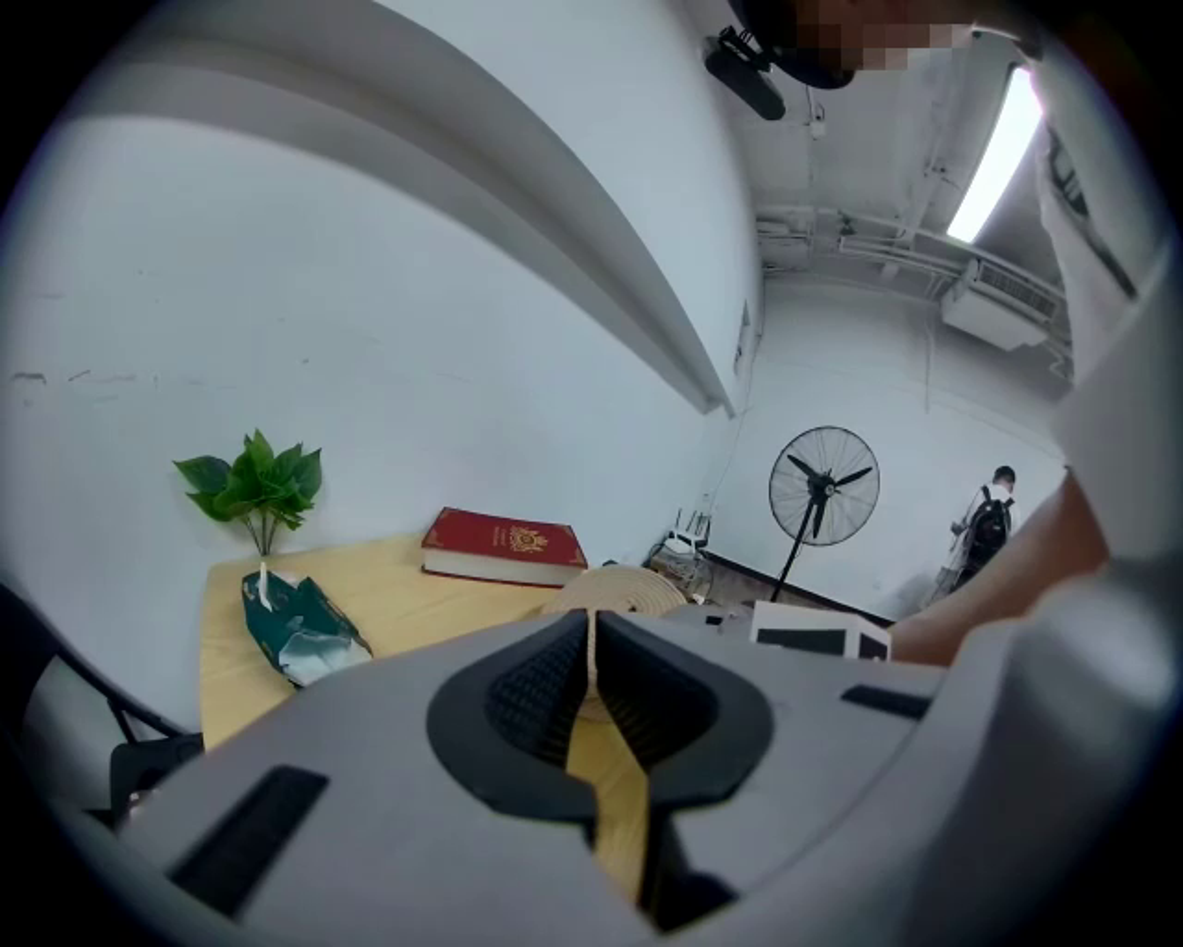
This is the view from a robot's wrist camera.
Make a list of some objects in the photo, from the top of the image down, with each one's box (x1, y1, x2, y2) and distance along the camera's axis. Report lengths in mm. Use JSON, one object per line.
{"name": "black standing fan", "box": [769, 427, 880, 601], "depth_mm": 1539}
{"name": "red book", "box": [421, 509, 588, 588], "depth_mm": 433}

